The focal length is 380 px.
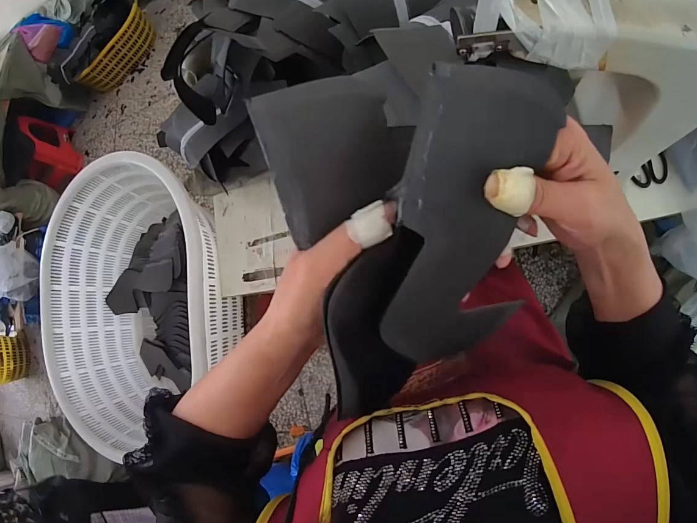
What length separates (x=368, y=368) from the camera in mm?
247

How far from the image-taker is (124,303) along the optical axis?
781 mm

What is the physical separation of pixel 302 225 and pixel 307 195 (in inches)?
0.68

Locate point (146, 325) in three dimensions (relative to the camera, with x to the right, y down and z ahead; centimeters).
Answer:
(-50.9, 16.6, 84.5)

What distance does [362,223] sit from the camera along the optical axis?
204 millimetres

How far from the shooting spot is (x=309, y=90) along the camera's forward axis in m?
0.199

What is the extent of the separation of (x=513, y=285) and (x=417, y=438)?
443mm

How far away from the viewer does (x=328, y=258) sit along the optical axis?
0.206 m

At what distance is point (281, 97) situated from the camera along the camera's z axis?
0.643 feet

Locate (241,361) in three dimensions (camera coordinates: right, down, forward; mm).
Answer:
(-76, 72, 256)

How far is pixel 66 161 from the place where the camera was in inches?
59.09

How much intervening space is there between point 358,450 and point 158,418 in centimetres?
19.3

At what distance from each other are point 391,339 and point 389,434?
0.227 ft

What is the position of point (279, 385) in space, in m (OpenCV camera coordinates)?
(-0.052, 0.094, 0.271)

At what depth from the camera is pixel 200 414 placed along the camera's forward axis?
0.890 feet

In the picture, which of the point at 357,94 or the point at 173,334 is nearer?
the point at 357,94

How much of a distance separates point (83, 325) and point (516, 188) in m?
0.884

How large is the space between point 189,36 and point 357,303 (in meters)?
0.469

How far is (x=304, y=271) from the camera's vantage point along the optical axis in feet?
0.686
